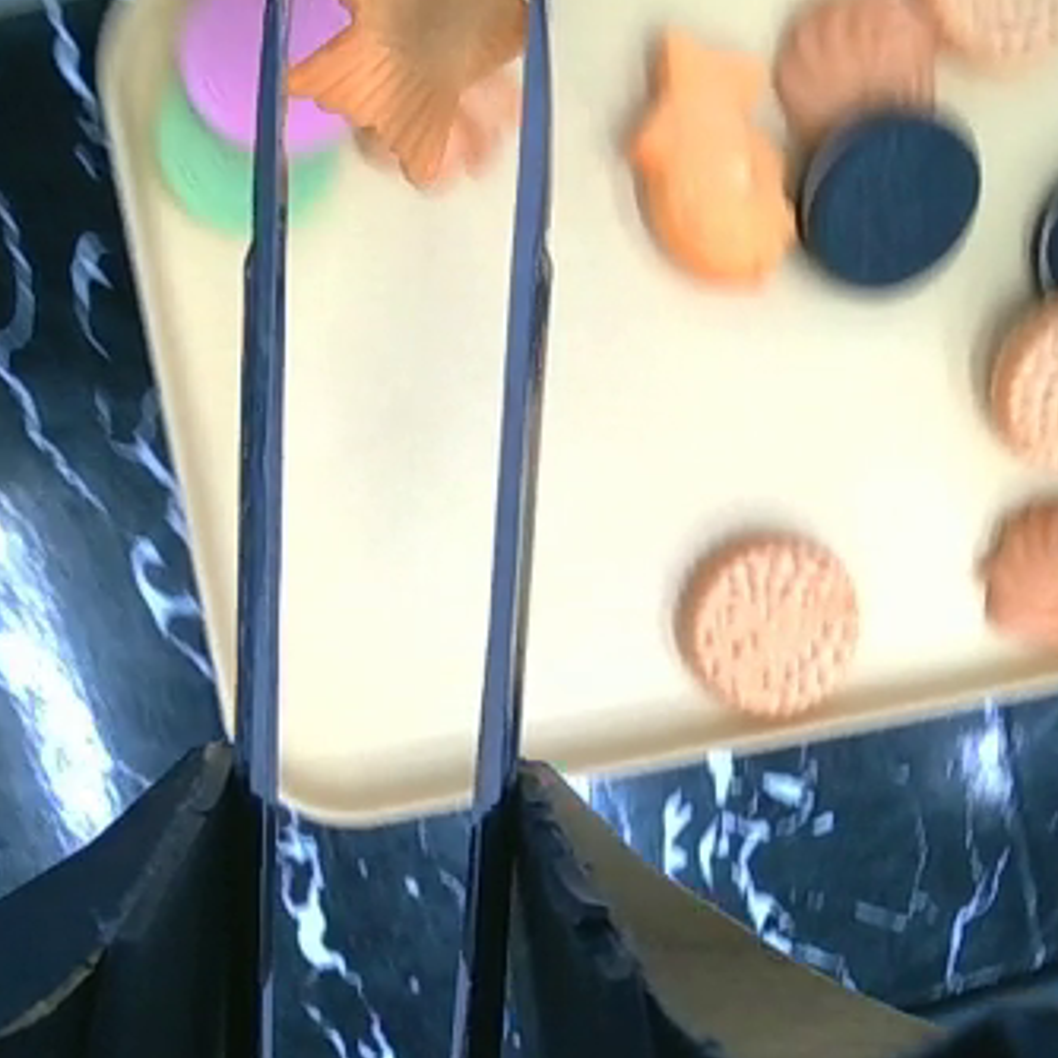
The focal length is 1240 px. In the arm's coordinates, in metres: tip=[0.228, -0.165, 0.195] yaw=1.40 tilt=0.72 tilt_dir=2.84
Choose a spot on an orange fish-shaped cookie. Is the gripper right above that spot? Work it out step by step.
Orange fish-shaped cookie: at (711, 172)
Spot straight below the gripper: (307, 586)
Gap right in the image ≈ 0.098 m
Gap up in the image ≈ 0.106 m
Image right, in the arm's axes = (cos(yaw), sin(yaw)) = (cos(1.40), sin(1.40)) = (0.170, 0.985)
Image up, in the arm's axes = (-sin(yaw), cos(yaw)) = (-0.985, 0.170)
Move = gap right · image right + gap up · image up = 0.098 · (0.170, 0.985) + 0.106 · (-0.985, 0.170) = (-0.088, 0.115) m
New position = tip + move = (0.228, -0.165) + (-0.088, 0.115) = (0.140, -0.050) m
Length of the move = √((-0.088)² + 0.115²) = 0.145 m
Lined up (within 0.02 m)? 0.145 ≥ 0.02, so no
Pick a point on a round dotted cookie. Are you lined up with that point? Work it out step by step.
Round dotted cookie: at (764, 616)
Spot straight below the gripper: (307, 586)
Gap right in the image ≈ 0.121 m
Gap up in the image ≈ -0.007 m
Image right, in the arm's axes = (cos(yaw), sin(yaw)) = (cos(1.40), sin(1.40)) = (0.170, 0.985)
Image up, in the arm's axes = (-sin(yaw), cos(yaw)) = (-0.985, 0.170)
Move = gap right · image right + gap up · image up = 0.121 · (0.170, 0.985) + (-0.007) · (-0.985, 0.170) = (0.027, 0.118) m
New position = tip + move = (0.228, -0.165) + (0.027, 0.118) = (0.255, -0.047) m
Length of the move = √(0.027² + 0.118²) = 0.121 m
Lined up (within 0.02 m)? 0.121 ≥ 0.02, so no
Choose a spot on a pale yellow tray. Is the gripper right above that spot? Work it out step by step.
Pale yellow tray: at (803, 403)
Spot straight below the gripper: (307, 586)
Gap right in the image ≈ 0.132 m
Gap up in the image ≈ 0.050 m
Image right, in the arm's axes = (cos(yaw), sin(yaw)) = (cos(1.40), sin(1.40)) = (0.170, 0.985)
Image up, in the arm's axes = (-sin(yaw), cos(yaw)) = (-0.985, 0.170)
Move = gap right · image right + gap up · image up = 0.132 · (0.170, 0.985) + 0.050 · (-0.985, 0.170) = (-0.027, 0.139) m
New position = tip + move = (0.228, -0.165) + (-0.027, 0.139) = (0.201, -0.026) m
Length of the move = √((-0.027)² + 0.139²) = 0.142 m
Lined up (within 0.02 m)? 0.142 ≥ 0.02, so no
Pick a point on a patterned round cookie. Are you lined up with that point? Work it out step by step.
Patterned round cookie: at (1056, 574)
Spot straight below the gripper: (307, 586)
Gap right in the image ≈ 0.203 m
Gap up in the image ≈ 0.006 m
Image right, in the arm's axes = (cos(yaw), sin(yaw)) = (cos(1.40), sin(1.40)) = (0.170, 0.985)
Image up, in the arm's axes = (-sin(yaw), cos(yaw)) = (-0.985, 0.170)
Move = gap right · image right + gap up · image up = 0.203 · (0.170, 0.985) + 0.006 · (-0.985, 0.170) = (0.029, 0.201) m
New position = tip + move = (0.228, -0.165) + (0.029, 0.201) = (0.257, 0.036) m
Length of the move = √(0.029² + 0.201²) = 0.203 m
Lined up (within 0.02 m)? 0.203 ≥ 0.02, so no
